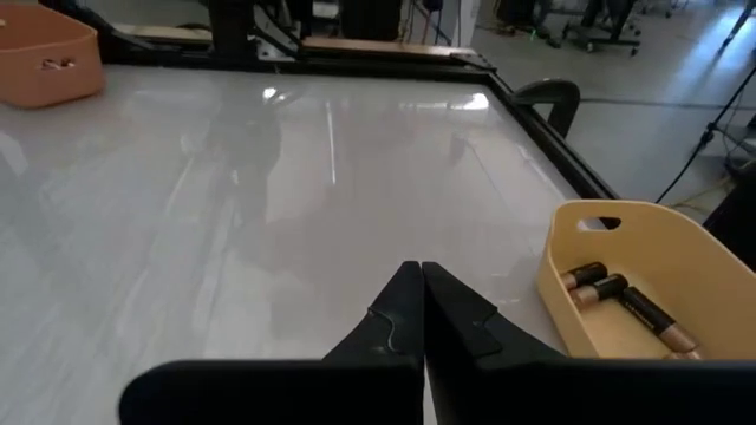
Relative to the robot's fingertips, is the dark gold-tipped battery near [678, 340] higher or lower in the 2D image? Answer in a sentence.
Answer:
In the 2D image, the dark gold-tipped battery near [678, 340] appears lower than the robot's fingertips.
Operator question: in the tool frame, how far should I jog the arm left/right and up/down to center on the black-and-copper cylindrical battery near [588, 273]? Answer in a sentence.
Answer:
It's 5.4 in right and 3.1 in down in the gripper's frame.
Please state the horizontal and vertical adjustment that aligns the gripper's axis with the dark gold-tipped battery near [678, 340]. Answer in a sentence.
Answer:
Correction is 6.9 in right and 4.0 in down.
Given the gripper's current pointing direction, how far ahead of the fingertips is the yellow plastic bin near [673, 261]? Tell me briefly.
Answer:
5.6 in.
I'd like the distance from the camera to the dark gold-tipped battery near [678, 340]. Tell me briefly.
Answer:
9.4 in, roughly.
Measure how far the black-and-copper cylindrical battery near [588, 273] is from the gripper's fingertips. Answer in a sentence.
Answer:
I'd put it at 8.4 in.
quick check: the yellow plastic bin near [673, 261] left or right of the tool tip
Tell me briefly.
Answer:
Right, I think.
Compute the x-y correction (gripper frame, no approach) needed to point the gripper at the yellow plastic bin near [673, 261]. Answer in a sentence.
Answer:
The sideways and vertical offset from the gripper's axis to the yellow plastic bin near [673, 261] is 7.6 in right and 2.7 in down.
